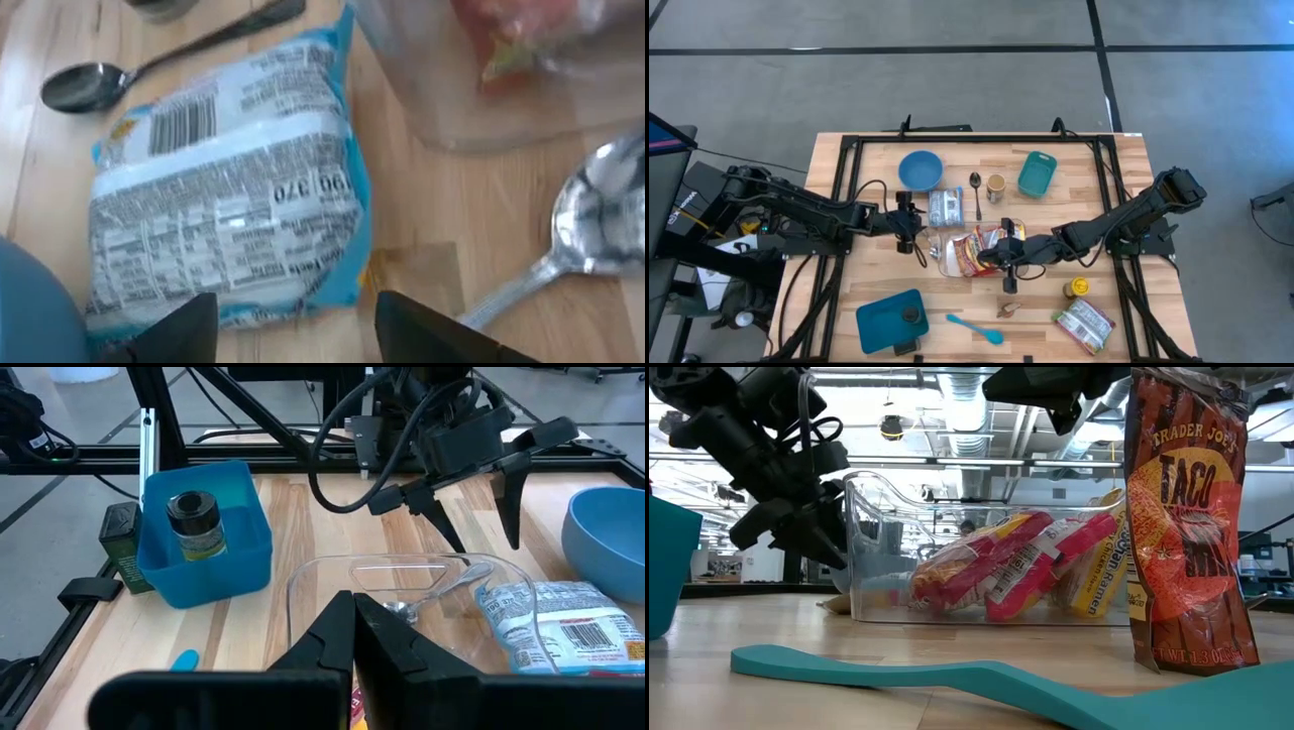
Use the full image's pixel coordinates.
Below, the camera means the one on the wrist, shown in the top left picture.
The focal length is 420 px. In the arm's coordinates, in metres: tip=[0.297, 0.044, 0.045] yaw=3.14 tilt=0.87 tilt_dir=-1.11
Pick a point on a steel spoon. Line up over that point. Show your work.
Steel spoon: at (575, 241)
Where the gripper would land: (365, 345)
Offset right in the picture ≈ 0.071 m
Offset up in the picture ≈ 0.024 m
Picture right, in the arm's axes = (cos(yaw), sin(yaw)) = (cos(3.14), sin(3.14)) = (-1.000, 0.002)
Picture up, in the arm's axes = (-sin(yaw), cos(yaw)) = (-0.002, -1.000)
Move = offset right × picture right + offset up × picture up = 0.071 × (-1.000, 0.002) + 0.024 × (-0.002, -1.000) = (-0.071, -0.024) m
Target = tip + move = (0.297, 0.044) + (-0.071, -0.024) = (0.226, 0.020) m
Distance to move = √((-0.071)² + (-0.024)²) = 0.075 m
Lined up already (within 0.02 m)? 0.075 ≥ 0.02, so no
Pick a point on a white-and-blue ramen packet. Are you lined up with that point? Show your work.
White-and-blue ramen packet: at (223, 196)
Where the gripper would land: (365, 345)
Offset right in the picture ≈ -0.034 m
Offset up in the picture ≈ 0.049 m
Picture right, in the arm's axes = (cos(yaw), sin(yaw)) = (cos(3.14), sin(3.14)) = (-1.000, 0.002)
Picture up, in the arm's axes = (-sin(yaw), cos(yaw)) = (-0.002, -1.000)
Move = offset right × picture right + offset up × picture up = -0.034 × (-1.000, 0.002) + 0.049 × (-0.002, -1.000) = (0.034, -0.049) m
Target = tip + move = (0.297, 0.044) + (0.034, -0.049) = (0.331, -0.005) m
Distance to move = √(0.034² + (-0.049)²) = 0.060 m
Lined up (within 0.02 m)? 0.060 ≥ 0.02, so no
